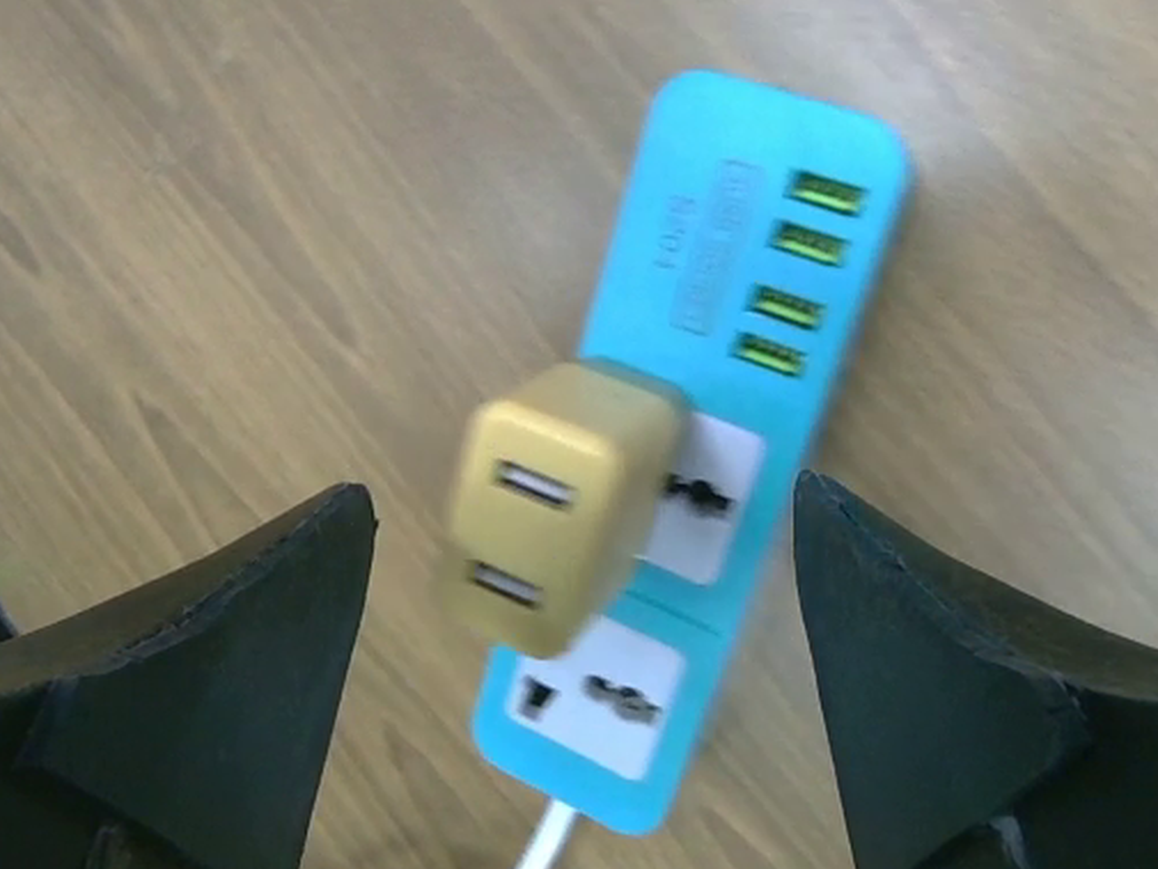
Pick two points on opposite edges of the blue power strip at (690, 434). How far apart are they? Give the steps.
Actual size: about 15.5 cm
Endpoints: (576, 808), (795, 95)
Apparent size = sqrt((795 - 576)^2 + (808 - 95)^2) = 746 px
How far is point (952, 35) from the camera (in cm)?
17.5
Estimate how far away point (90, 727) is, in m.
0.072
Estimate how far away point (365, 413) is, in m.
0.239
